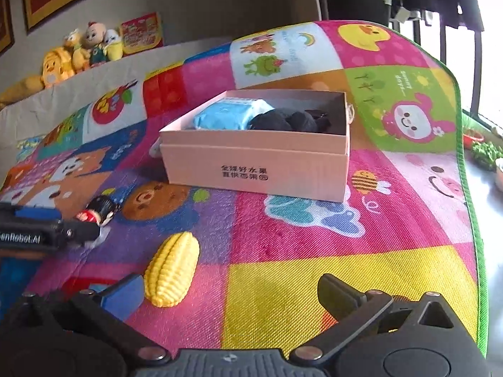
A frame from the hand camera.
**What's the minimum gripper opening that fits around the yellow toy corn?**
0.032 metres

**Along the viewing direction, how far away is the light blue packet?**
0.290 metres

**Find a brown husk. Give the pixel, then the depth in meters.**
not found

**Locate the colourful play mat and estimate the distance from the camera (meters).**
(298, 257), 0.199 metres

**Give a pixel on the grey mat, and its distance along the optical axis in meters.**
not in view

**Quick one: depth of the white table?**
white table not found

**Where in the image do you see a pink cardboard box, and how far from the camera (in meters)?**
(255, 166), 0.258 metres

